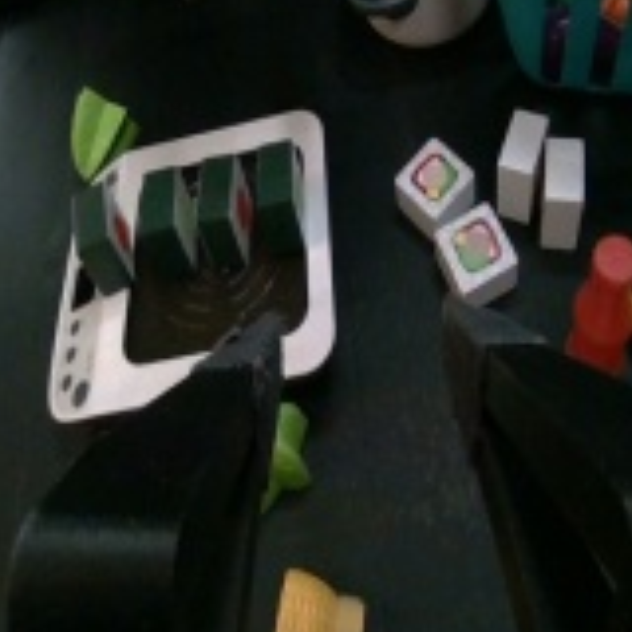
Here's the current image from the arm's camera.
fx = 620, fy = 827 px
which of the spot at column 574, row 578 and the white tray at column 167, row 349 does the camera see from farther away Answer: white tray at column 167, row 349
please estimate depth for the spot at column 566, row 49
In centimeters, please. Answer: 38.1
Is it the spot at column 523, row 519 or the spot at column 475, row 140 that's closer to the camera? Answer: spot at column 523, row 519
What's the distance between the spot at column 566, row 49 and the white tray at column 167, row 349? In centimeters, please. Answer: 28.3
distance from camera to the spot at column 223, row 400? In centimeters, please. Answer: 10.3
Taking the spot at column 156, row 590 as the closer one, how much farther is the spot at column 207, row 262? In centimeters, please. Answer: 31.1
